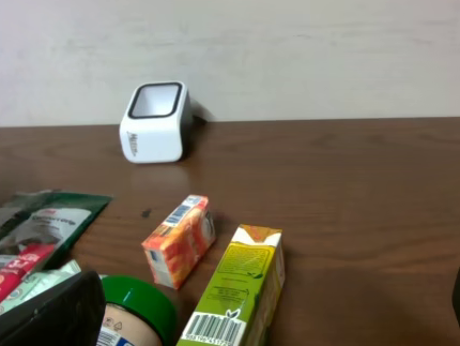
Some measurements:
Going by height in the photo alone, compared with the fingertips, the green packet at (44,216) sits higher.
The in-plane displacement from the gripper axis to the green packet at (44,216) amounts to 258 mm to the left and 137 mm down.
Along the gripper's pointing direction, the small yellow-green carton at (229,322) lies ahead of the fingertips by 81 mm.
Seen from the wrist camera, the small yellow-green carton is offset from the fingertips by 26 mm to the left.
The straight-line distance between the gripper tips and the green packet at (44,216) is 389 mm.
